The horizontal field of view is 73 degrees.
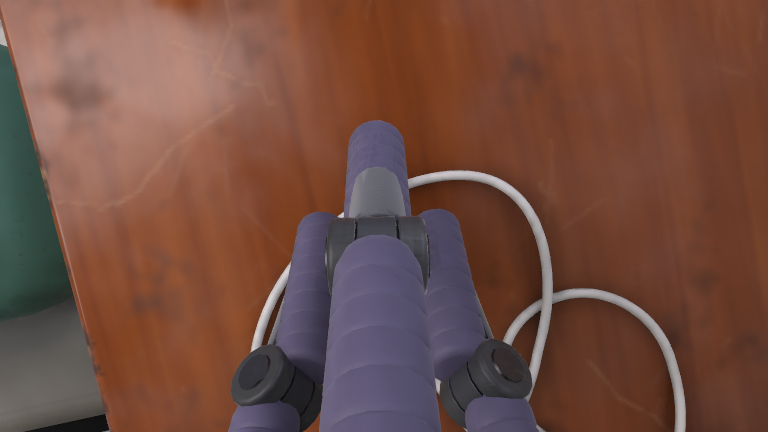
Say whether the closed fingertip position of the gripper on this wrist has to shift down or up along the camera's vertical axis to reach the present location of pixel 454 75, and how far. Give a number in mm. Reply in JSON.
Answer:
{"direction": "up", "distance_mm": 51}

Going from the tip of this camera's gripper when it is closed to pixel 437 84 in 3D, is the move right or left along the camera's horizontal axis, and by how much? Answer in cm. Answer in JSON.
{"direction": "right", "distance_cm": 1.9}

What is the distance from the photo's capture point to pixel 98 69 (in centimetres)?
17.3

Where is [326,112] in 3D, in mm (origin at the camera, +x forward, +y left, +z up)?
(174, 19, 35)

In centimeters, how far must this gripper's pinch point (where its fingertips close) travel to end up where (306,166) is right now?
5.3

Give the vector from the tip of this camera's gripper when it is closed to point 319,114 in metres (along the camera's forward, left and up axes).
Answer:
(0.042, 0.020, 0.038)

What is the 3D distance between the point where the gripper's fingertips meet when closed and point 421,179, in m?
0.045

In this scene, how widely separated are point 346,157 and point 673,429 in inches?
5.89

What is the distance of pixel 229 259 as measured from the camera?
0.177 m

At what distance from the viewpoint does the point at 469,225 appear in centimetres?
17.7

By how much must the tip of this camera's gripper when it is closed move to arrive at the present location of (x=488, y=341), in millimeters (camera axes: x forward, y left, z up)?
(-23, -24, -23)

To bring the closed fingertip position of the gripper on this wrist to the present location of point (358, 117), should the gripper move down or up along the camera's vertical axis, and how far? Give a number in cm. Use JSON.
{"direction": "up", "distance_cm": 3.7}

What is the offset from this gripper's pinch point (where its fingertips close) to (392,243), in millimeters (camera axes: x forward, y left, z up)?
(-55, -3, -1)

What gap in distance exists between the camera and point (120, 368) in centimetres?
18.0

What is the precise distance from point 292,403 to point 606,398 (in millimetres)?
126

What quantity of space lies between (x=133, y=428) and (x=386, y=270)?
0.156 metres

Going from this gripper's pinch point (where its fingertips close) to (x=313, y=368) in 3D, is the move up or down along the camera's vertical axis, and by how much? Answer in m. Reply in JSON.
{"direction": "down", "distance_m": 0.029}

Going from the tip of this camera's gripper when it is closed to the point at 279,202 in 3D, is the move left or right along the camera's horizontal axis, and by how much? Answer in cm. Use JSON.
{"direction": "left", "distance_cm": 3.4}

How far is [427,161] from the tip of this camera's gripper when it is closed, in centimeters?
5.1

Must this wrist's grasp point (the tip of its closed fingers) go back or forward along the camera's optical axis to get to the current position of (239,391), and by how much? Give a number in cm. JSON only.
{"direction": "back", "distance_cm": 2.7}
